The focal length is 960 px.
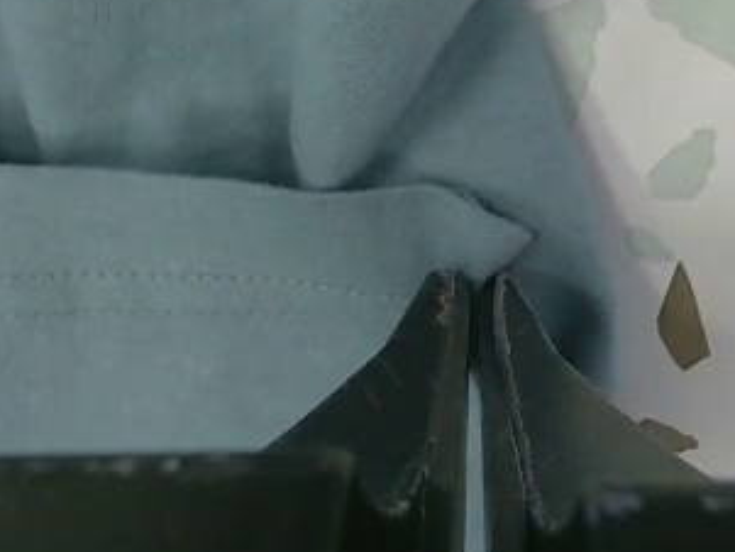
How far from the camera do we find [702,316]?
0.155 m

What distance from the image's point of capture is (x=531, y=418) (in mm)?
87

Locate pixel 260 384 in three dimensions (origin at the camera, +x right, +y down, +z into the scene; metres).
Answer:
(-0.018, 0.018, 0.169)

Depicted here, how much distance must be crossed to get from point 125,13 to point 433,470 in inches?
3.92

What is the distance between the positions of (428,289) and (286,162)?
0.040m

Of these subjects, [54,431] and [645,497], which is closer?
[645,497]

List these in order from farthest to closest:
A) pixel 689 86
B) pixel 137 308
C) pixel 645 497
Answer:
pixel 137 308
pixel 689 86
pixel 645 497

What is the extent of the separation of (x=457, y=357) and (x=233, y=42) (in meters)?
0.069

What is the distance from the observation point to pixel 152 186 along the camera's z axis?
160mm

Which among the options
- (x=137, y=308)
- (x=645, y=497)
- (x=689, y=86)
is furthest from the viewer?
(x=137, y=308)

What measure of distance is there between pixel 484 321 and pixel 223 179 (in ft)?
0.192

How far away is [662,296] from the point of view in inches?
6.13

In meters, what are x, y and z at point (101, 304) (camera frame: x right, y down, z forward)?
(-0.044, 0.004, 0.167)

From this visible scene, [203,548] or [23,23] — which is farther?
[23,23]

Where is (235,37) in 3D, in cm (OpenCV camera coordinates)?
(-2.0, -3.7, 14.9)

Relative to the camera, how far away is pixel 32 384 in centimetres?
17.4

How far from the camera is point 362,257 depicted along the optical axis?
0.511 ft

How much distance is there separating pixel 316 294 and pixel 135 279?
0.030 m

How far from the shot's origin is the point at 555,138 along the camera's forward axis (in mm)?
146

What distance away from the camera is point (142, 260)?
16.3 cm

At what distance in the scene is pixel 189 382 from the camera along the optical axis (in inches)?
6.70

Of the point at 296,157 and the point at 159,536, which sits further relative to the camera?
the point at 296,157
